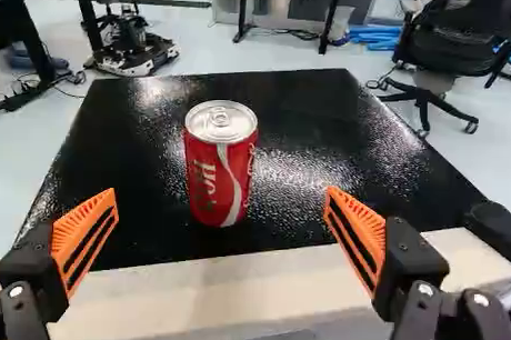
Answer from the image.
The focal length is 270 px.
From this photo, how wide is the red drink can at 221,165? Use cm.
~5.2cm
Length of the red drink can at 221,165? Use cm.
~11.5cm
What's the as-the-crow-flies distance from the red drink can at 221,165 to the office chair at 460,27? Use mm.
~1839mm
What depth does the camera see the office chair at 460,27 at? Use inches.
~54.2in
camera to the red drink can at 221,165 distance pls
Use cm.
~19.5cm
